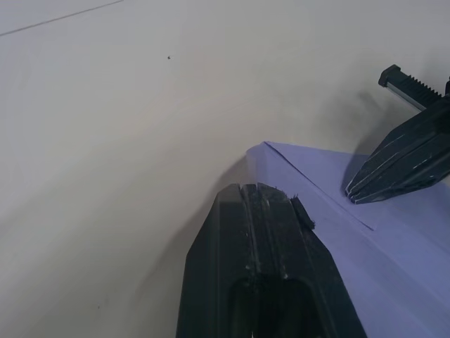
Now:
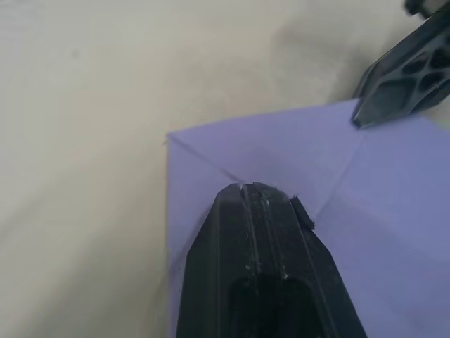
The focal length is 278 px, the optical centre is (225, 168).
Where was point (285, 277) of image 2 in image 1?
on the gripper
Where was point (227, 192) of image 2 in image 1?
on the gripper
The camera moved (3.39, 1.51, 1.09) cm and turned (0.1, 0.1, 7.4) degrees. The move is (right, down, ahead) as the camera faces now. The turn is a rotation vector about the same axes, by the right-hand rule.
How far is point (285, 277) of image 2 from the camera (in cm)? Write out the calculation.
In image 1: it moves with the camera, so can't triangulate
Estimated depth ≈ 5.4 cm
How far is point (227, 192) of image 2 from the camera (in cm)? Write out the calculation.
In image 1: it moves with the camera, so can't triangulate
Estimated depth ≈ 7.9 cm
